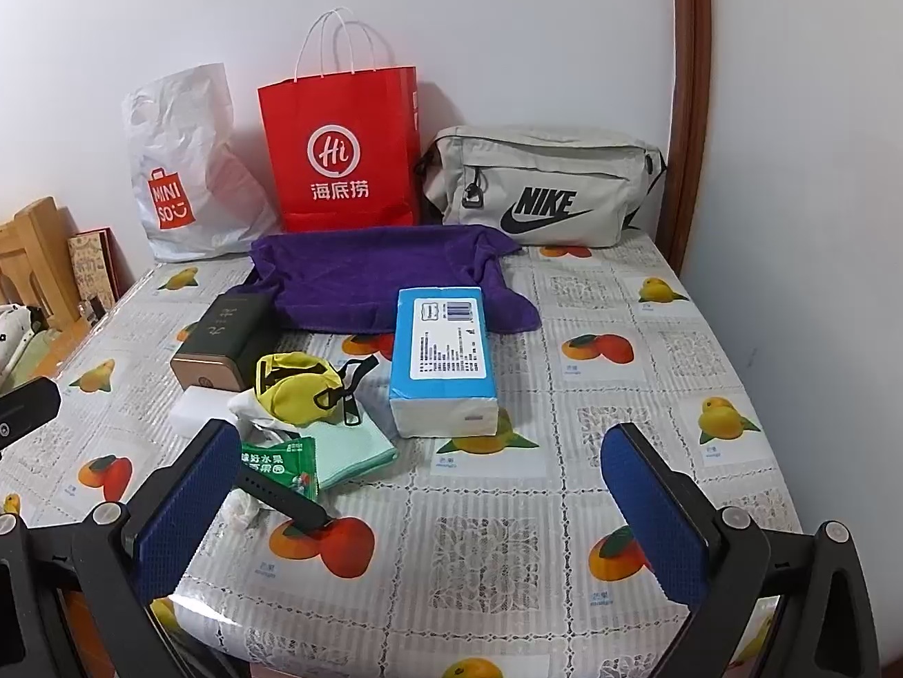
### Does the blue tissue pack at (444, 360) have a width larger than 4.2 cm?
yes

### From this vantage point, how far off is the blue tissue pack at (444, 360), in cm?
I'd say 36.9 cm.

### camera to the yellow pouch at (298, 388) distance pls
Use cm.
Depth: 32.3 cm.

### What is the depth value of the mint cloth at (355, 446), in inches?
Looks like 12.6 in.

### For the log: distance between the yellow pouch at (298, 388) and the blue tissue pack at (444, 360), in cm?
roughly 12.7 cm

